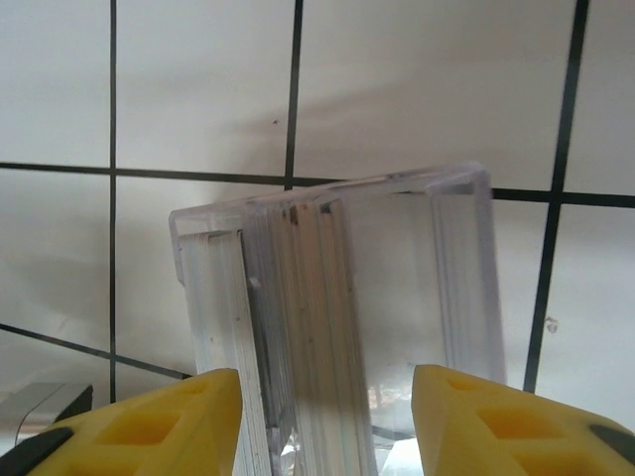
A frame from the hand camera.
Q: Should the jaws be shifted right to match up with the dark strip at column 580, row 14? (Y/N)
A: Y
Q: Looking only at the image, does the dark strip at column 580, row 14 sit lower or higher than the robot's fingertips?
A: higher
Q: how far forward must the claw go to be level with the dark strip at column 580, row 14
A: 7.6 cm
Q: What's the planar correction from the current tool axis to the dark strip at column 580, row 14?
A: right 8.2 cm and up 8.2 cm
